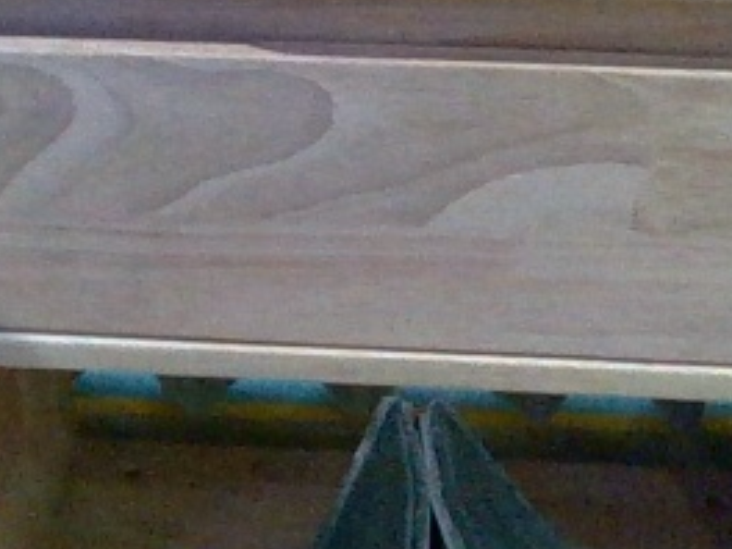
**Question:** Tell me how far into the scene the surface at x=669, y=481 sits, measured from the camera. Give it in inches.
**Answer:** Somewhere near 37.8in.

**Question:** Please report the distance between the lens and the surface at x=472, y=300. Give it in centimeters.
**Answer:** 46.1cm.

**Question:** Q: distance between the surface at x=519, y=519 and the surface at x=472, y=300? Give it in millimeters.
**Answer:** roughly 379mm

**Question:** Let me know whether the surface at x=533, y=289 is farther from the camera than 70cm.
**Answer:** nope

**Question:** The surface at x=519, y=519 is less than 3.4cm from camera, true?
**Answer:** nope

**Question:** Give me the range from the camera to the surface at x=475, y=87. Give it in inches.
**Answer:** Approximately 15.6in.

